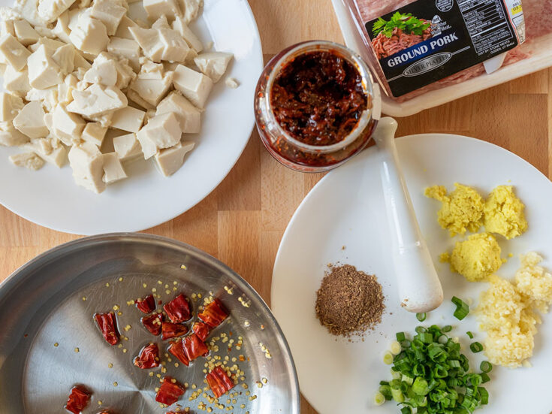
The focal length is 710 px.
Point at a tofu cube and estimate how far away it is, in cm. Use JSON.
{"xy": [87, 166], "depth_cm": 45.5}
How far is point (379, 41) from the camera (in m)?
0.47
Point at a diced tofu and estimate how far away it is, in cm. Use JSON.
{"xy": [97, 101], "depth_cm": 45.1}
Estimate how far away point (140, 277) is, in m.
0.49
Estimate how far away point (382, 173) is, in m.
0.47
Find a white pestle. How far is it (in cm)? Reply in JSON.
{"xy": [405, 231], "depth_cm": 46.5}
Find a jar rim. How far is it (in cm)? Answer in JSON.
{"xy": [366, 89], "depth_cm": 42.4}
